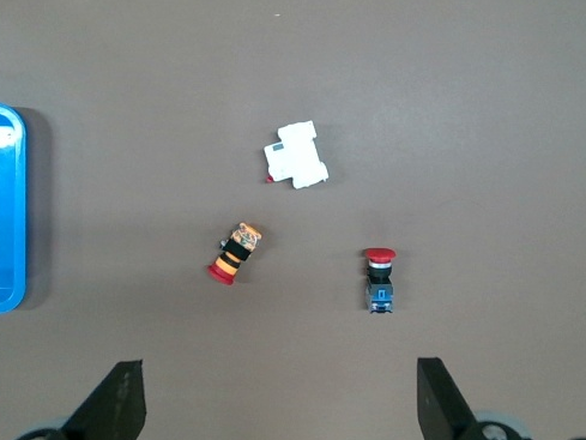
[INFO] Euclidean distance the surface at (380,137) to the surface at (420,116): 0.06 m
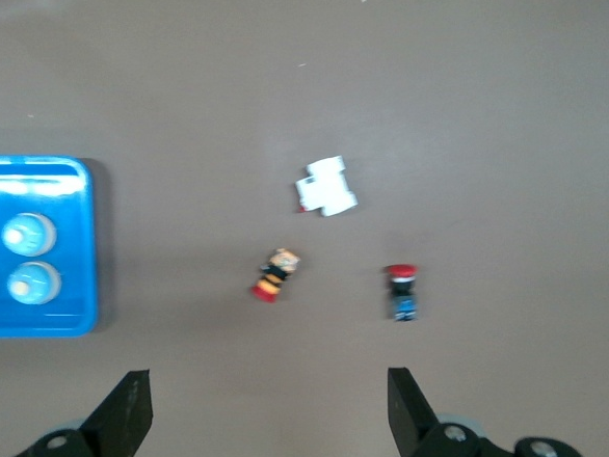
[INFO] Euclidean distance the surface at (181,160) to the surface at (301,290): 0.26 m
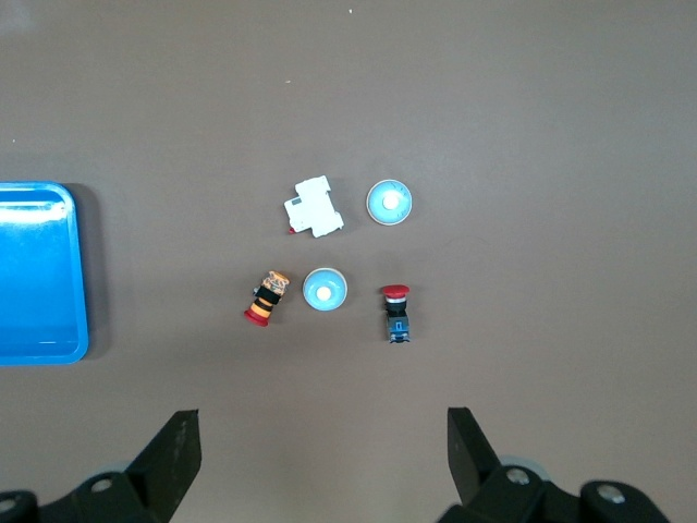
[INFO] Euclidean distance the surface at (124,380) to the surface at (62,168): 0.33 m
